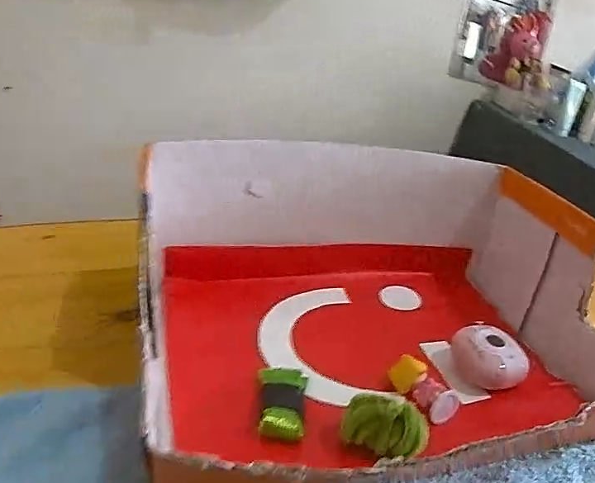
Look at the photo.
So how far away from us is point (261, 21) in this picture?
Point (261, 21) has a depth from the camera of 1.28 m.
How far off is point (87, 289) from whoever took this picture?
The depth of point (87, 289) is 0.38 m.
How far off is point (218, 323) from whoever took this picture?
Seen from the camera, point (218, 323) lies at a depth of 0.34 m.
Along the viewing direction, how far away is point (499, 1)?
In camera coordinates, point (499, 1) has a depth of 1.32 m.
